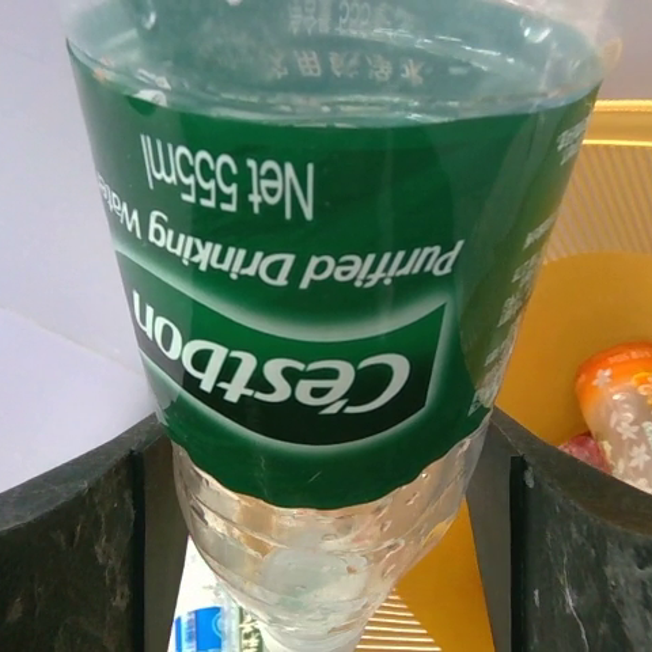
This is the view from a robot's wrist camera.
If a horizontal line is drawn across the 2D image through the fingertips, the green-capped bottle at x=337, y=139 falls above it.
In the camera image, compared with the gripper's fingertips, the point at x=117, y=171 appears higher.
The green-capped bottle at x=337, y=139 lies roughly 3.7 inches from the fingertips.
